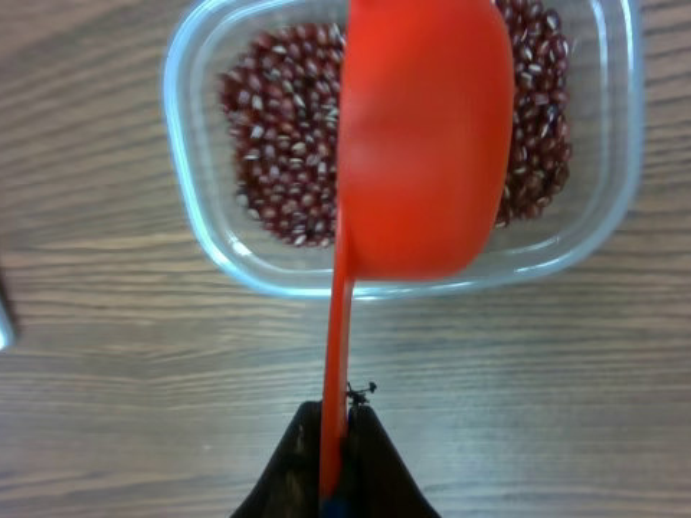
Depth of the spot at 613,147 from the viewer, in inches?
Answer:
Approximately 6.0 inches.
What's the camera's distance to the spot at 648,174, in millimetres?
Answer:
Approximately 210 millimetres.
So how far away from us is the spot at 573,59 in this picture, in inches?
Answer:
Approximately 6.7 inches.
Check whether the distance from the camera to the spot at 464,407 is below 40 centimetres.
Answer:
Yes.
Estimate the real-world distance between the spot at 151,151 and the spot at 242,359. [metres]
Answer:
Approximately 0.127 metres.
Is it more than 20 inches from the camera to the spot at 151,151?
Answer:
No.
